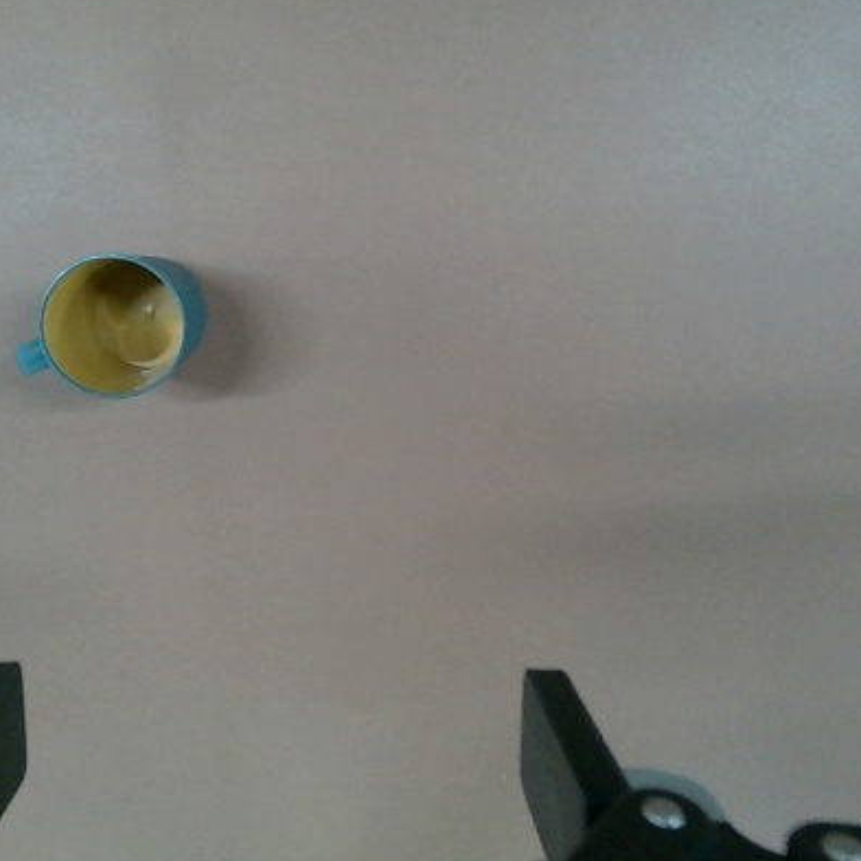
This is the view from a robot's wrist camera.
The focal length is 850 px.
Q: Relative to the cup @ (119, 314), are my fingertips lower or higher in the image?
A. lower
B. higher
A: A. lower
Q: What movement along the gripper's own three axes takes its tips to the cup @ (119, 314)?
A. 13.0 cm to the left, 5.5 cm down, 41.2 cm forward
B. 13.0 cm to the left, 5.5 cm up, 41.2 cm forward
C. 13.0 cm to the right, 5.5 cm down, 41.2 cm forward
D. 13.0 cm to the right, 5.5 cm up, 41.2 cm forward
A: B. 13.0 cm to the left, 5.5 cm up, 41.2 cm forward
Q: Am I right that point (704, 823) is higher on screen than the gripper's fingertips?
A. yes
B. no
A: B. no
